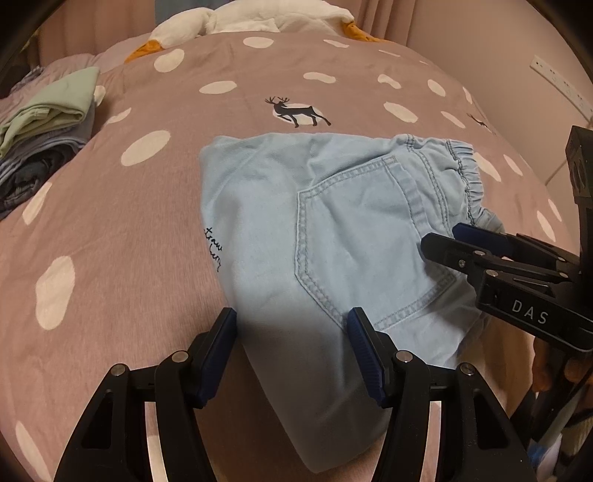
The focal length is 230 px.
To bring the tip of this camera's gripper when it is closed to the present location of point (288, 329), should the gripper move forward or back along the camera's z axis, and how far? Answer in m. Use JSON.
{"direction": "back", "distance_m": 0.024}

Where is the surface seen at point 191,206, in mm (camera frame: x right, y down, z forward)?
(-83, -38, 167)

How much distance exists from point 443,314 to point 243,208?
14.6cm

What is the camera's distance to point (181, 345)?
0.11 metres

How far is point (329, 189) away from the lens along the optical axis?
14.4 centimetres

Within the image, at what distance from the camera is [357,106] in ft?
0.98

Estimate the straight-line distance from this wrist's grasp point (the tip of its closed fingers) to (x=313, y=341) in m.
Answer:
0.03

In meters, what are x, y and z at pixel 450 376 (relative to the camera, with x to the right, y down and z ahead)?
(0.059, 0.047, 0.063)

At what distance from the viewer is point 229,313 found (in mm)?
108

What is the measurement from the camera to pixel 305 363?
102 millimetres

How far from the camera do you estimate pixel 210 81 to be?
0.32m

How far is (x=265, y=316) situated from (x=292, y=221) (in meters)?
0.05

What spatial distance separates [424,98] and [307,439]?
655mm

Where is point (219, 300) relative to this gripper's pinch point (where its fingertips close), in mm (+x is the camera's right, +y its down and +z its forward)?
(-46, -7, 1)

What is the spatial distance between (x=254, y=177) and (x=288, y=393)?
12.0cm

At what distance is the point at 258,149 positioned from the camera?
0.446 ft

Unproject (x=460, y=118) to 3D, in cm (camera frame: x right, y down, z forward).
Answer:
(42.7, -35.1, 39.7)

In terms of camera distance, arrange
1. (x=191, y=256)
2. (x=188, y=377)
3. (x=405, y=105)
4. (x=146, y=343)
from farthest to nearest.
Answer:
(x=405, y=105), (x=191, y=256), (x=146, y=343), (x=188, y=377)

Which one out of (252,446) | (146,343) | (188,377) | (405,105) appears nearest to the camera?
(188,377)

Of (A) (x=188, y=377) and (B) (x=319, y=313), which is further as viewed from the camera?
(B) (x=319, y=313)

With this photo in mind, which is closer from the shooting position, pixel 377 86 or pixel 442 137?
pixel 442 137

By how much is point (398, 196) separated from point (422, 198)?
2.3 centimetres

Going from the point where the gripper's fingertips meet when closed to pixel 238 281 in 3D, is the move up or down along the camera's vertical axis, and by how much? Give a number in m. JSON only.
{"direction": "up", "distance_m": 0.020}

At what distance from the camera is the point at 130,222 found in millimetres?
155

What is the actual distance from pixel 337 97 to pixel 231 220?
325 millimetres

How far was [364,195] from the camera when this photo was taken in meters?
0.15
